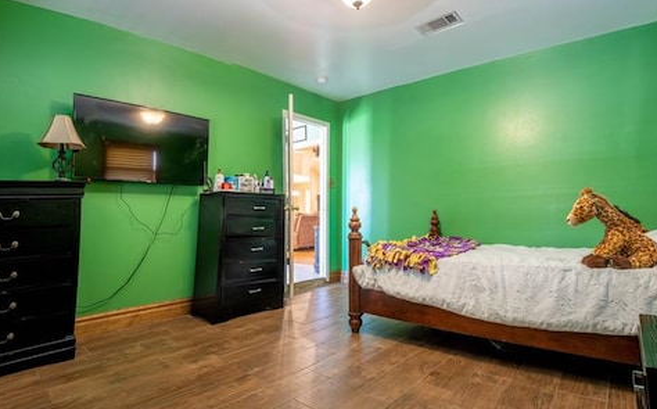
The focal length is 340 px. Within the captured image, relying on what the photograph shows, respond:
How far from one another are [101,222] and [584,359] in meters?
3.58

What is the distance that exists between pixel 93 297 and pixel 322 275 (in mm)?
2480

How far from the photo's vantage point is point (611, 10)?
7.50 ft

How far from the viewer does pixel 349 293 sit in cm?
268

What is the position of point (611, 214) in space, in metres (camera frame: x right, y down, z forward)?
(1.66, 0.05, 1.86)

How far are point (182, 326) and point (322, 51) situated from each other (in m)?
2.71

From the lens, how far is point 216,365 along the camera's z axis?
2.15 metres

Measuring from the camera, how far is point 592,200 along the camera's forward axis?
189cm

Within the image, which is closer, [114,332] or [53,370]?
[53,370]

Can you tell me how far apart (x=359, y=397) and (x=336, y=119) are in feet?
11.8

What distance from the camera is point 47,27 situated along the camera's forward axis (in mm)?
2541

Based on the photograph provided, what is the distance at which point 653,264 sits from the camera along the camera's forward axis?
1640 millimetres

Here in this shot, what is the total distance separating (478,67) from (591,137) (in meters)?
1.25

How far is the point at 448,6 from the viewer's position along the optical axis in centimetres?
233

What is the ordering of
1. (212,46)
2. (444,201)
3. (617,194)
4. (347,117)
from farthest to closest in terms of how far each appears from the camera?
1. (347,117)
2. (444,201)
3. (212,46)
4. (617,194)

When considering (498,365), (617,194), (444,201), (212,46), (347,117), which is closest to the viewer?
(498,365)

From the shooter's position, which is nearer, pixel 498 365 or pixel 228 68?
pixel 498 365

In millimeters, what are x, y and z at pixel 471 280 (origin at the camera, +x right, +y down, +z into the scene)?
(906, 471, 2075)

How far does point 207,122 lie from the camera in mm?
3248

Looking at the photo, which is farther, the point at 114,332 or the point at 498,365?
the point at 114,332

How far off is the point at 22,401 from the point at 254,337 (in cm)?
123

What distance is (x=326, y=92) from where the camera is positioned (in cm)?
427

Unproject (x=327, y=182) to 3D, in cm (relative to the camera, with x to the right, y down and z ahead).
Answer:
(1, -31, 449)
